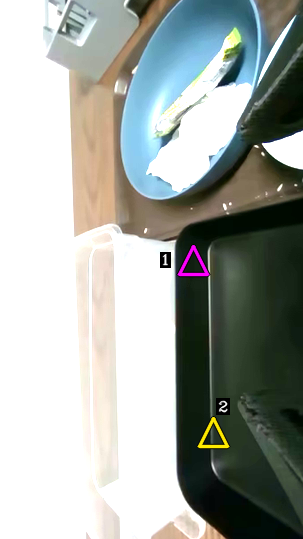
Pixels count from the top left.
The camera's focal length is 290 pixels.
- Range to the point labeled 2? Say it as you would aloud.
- thirty centimetres
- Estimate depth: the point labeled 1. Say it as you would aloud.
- thirty centimetres
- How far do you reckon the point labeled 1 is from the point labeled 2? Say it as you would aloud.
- eighteen centimetres
